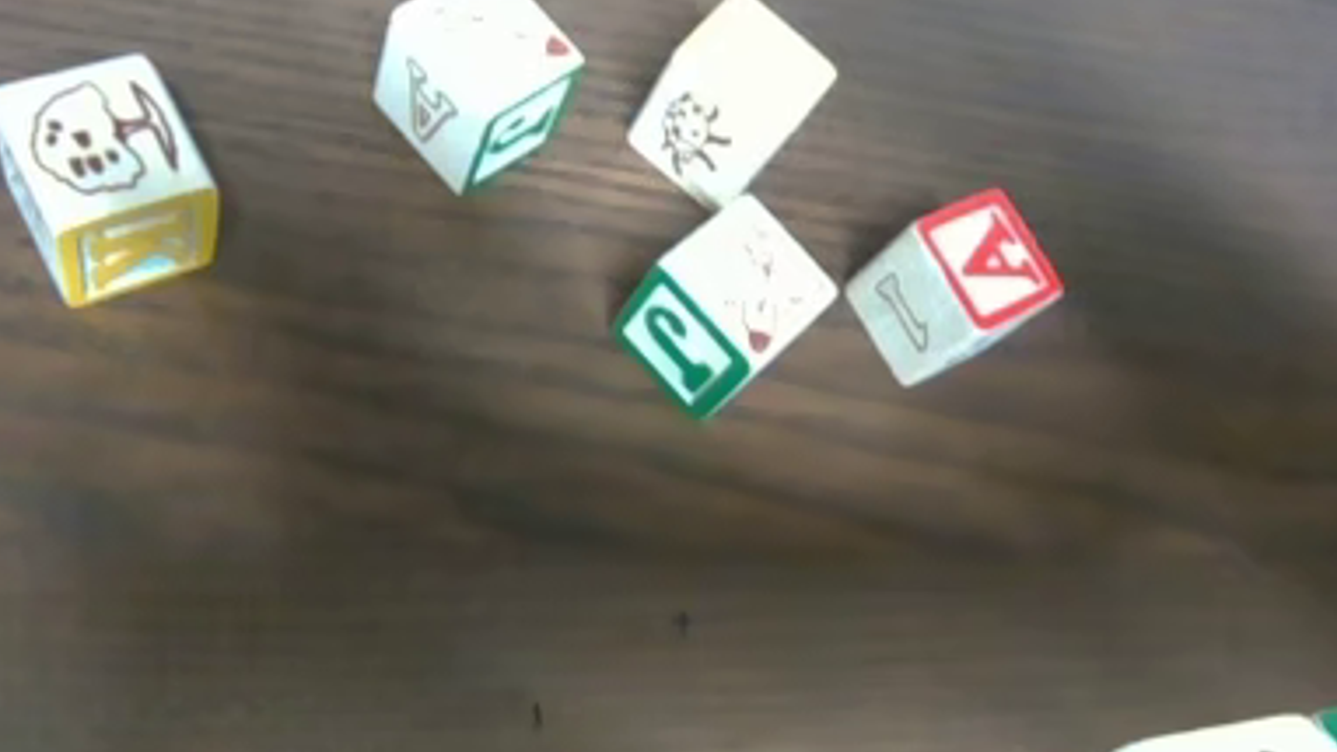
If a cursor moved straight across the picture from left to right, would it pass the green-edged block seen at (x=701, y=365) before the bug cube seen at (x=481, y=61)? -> no
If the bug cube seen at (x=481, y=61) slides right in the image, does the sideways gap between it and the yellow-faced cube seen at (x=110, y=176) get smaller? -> no
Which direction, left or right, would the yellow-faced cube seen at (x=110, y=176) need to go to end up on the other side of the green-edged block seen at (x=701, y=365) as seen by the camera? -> right
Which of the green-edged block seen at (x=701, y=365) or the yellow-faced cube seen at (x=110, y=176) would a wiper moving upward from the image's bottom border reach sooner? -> the green-edged block
